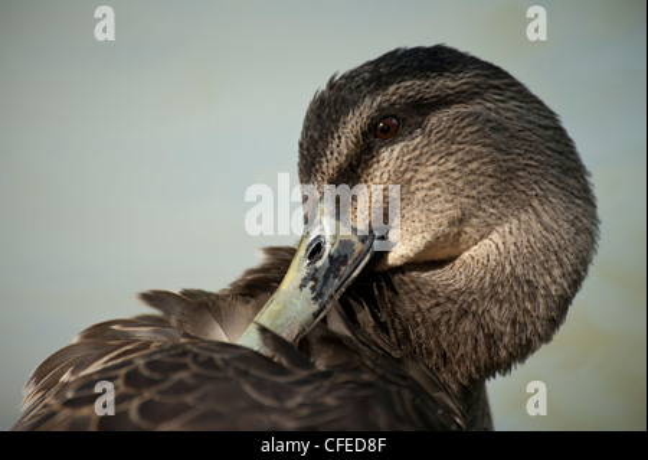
Prompt: How far does the camera sit from the duck @ [354, 292] (m)?
Response: 0.254 m

